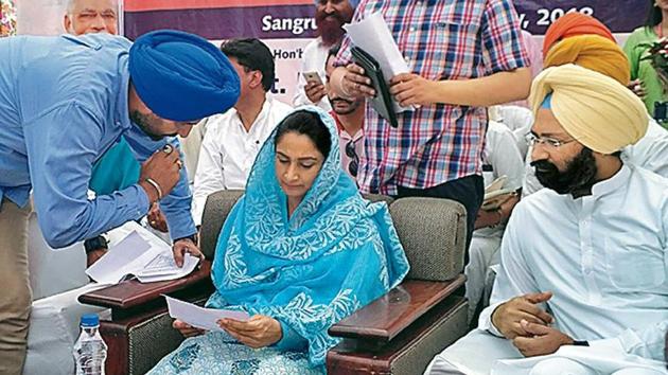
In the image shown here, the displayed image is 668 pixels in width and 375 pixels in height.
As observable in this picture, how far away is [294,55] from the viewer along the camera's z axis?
465cm

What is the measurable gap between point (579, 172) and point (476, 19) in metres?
0.68

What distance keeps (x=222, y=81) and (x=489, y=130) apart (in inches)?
79.7

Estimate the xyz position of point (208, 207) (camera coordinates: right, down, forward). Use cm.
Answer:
(-44, 7, 278)

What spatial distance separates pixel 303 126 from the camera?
2363 millimetres

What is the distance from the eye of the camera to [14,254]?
2.45 metres

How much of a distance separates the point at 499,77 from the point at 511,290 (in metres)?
0.65

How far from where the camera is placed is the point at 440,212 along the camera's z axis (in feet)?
7.79

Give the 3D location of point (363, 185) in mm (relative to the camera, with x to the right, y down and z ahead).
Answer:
(100, -5, 2732)

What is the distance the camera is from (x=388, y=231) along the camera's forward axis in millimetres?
2365

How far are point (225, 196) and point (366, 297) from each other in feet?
2.56

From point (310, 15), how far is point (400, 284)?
101 inches

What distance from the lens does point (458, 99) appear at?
2.36 metres

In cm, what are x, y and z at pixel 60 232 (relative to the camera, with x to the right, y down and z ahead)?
(-70, 12, 205)

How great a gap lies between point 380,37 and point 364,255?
635 mm

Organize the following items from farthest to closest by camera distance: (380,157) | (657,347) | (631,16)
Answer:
(631,16) > (380,157) > (657,347)

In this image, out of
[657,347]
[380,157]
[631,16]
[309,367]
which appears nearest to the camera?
[657,347]

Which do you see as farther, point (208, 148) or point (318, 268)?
point (208, 148)

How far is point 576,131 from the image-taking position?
6.49 ft

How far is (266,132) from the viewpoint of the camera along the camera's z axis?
3.84 m

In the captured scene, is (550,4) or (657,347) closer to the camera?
(657,347)

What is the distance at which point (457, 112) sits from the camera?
2.50 m

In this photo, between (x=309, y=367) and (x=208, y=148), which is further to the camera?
(x=208, y=148)
